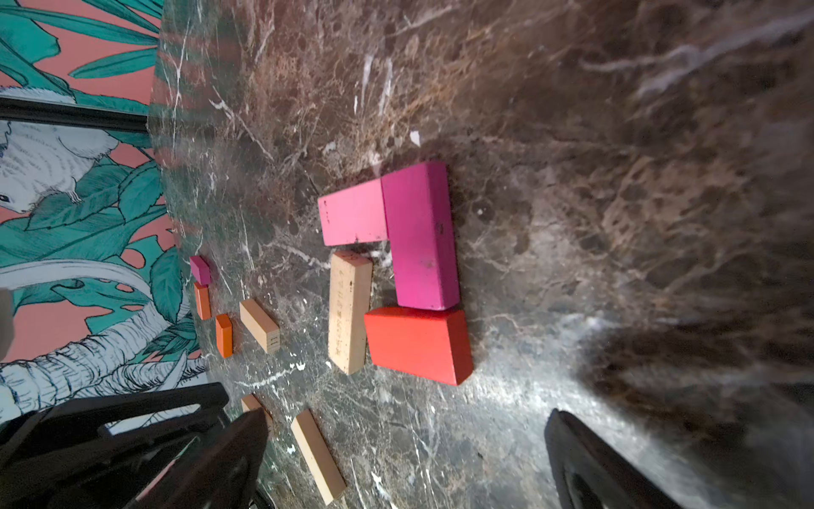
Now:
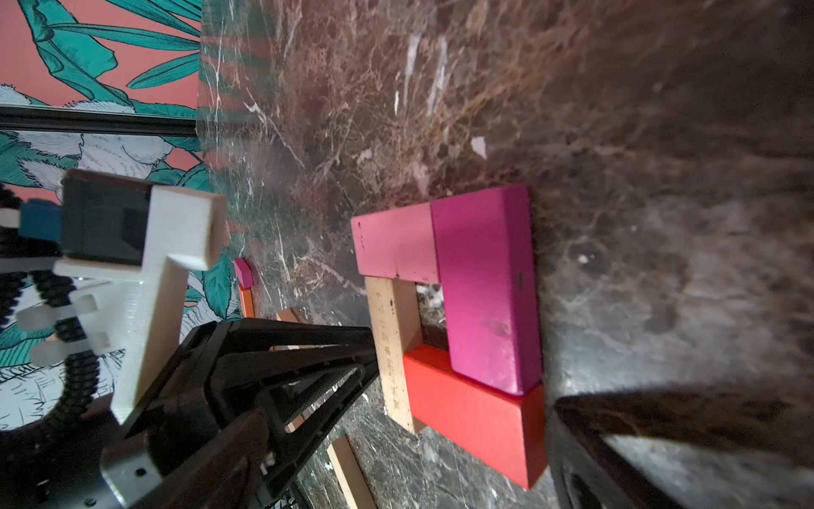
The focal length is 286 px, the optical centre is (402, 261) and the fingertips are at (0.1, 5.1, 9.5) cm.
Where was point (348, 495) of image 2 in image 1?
[313, 466]
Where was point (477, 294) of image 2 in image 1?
[413, 241]
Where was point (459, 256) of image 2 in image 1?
[401, 215]
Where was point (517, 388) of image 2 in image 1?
[441, 305]
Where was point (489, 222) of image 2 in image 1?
[419, 186]
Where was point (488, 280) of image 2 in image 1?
[420, 229]
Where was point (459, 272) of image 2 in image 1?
[401, 227]
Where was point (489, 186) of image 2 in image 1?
[421, 163]
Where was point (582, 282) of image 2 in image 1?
[480, 227]
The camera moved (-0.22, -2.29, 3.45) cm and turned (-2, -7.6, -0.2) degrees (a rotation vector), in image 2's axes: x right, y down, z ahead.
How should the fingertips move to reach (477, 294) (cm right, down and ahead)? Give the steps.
Same point in image 1: (413, 241)
Lens distortion: small
Corrected for the turn = (413, 241) rotated by (2, 7.6, 0.2) degrees = (452, 231)
Parallax in y = 231 - 294 = -63 px
Pixels from centre = 231 - 261 = -30 px
Depth = (focal length * move down - pixels from centre * move ahead) / parallax = (286 * (-2.29) - (-30) * 3.45) / (-63) = (-654.94 - (-103.5)) / (-63) = -551.44 / (-63) = 8.8 cm
Right of the camera = (x - centre x) * depth / focal length = (477 - 402) * 8.8 / 286 = 2.3 cm
Down from the camera = (y - centre y) * depth / focal length = (294 - 261) * 8.8 / 286 = 1.0 cm
From the fingertips = (right, down, depth) - fingertips = (2.3, 1.0, 8.8) - (0.1, 5.1, 9.5) = (2.2, -4.1, -0.7) cm
Between the fingers? no
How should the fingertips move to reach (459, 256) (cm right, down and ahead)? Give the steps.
Same point in image 1: (401, 215)
Lens distortion: small
Corrected for the turn = (401, 215) rotated by (2, 7.6, 0.2) degrees = (439, 204)
Parallax in y = 204 - 256 = -52 px
Pixels from centre = 204 - 261 = -57 px
Depth = (focal length * move down - pixels from centre * move ahead) / parallax = (286 * (-2.29) - (-57) * 3.45) / (-52) = (-654.94 - (-196.65)) / (-52) = -458.29 / (-52) = 8.8 cm
Right of the camera = (x - centre x) * depth / focal length = (459 - 402) * 8.8 / 286 = 1.8 cm
Down from the camera = (y - centre y) * depth / focal length = (256 - 261) * 8.8 / 286 = -0.2 cm
From the fingertips = (right, down, depth) - fingertips = (1.8, -0.2, 8.8) - (0.1, 5.1, 9.5) = (1.7, -5.3, -0.7) cm
Between the fingers? no
